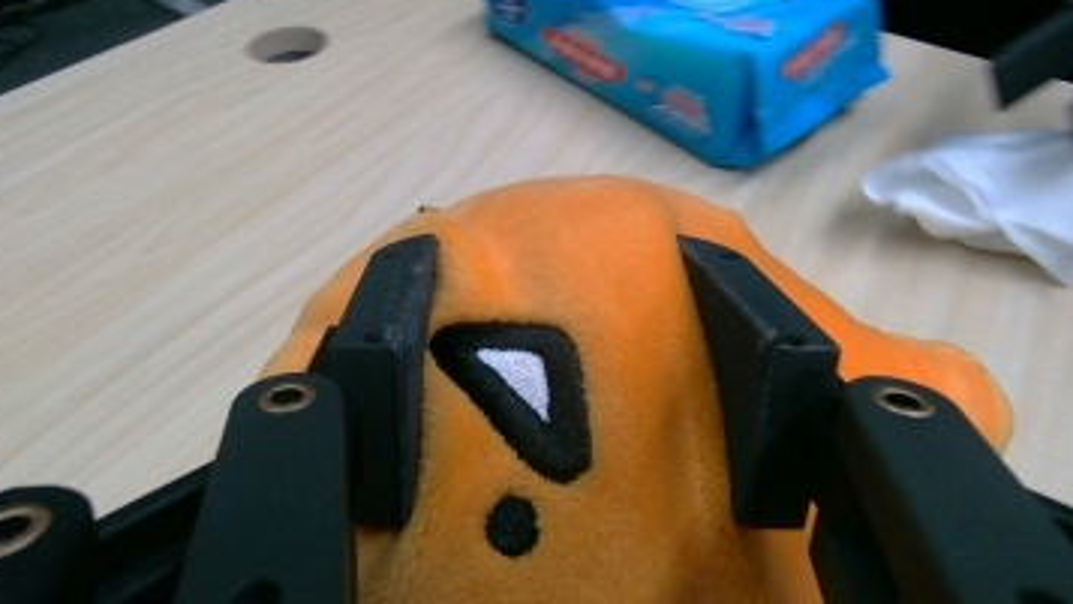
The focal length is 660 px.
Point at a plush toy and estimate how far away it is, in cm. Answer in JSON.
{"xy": [572, 512], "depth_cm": 8.1}
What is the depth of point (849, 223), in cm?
29.4
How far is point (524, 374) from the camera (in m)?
0.086
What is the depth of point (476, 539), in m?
0.079
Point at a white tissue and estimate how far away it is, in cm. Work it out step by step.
Pixel: (1011, 190)
Endpoints: (997, 133), (997, 250)
Size in pixels = 250 - 133 = 117 px
Physical size: about 4.9 cm
Depth = focal length * physical size / size in pixels = 660 * 4.9 / 117 = 27.6 cm
